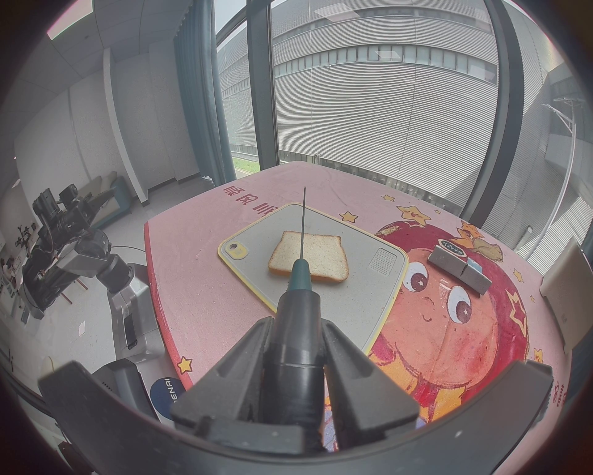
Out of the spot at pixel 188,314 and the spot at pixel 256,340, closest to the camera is the spot at pixel 256,340.
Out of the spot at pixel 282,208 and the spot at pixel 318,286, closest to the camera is the spot at pixel 318,286.
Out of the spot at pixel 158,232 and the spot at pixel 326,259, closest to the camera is the spot at pixel 326,259.
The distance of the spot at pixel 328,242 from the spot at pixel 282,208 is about 5.5 inches.
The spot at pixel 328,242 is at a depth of 9.2 inches.
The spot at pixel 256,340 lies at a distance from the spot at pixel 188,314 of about 6.3 inches.
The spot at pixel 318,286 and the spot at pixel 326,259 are 1.5 inches apart.
